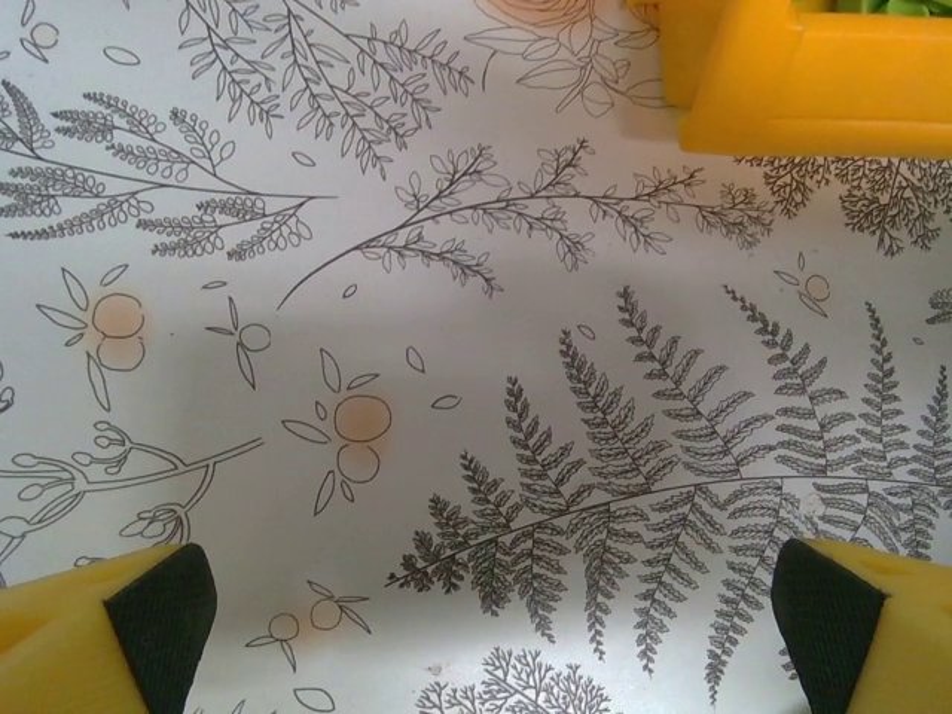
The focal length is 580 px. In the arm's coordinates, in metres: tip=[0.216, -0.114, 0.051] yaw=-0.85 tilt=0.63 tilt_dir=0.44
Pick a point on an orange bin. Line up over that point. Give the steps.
Orange bin: at (775, 78)
Where the gripper would land: (456, 533)
Gap right in the image ≈ 0.061 m
Gap up in the image ≈ 0.093 m
Image right, in the arm's axes = (cos(yaw), sin(yaw)) = (cos(-0.85), sin(-0.85)) = (0.660, -0.751)
Image up, in the arm's axes = (-sin(yaw), cos(yaw)) = (0.751, 0.660)
Move = gap right × image right + gap up × image up = 0.061 × (0.660, -0.751) + 0.093 × (0.751, 0.660) = (0.110, 0.016) m
Target = tip + move = (0.216, -0.114) + (0.110, 0.016) = (0.326, -0.098) m
Length of the move = √(0.110² + 0.016²) = 0.111 m
Already lined up (within 0.02 m)? 0.111 ≥ 0.02, so no
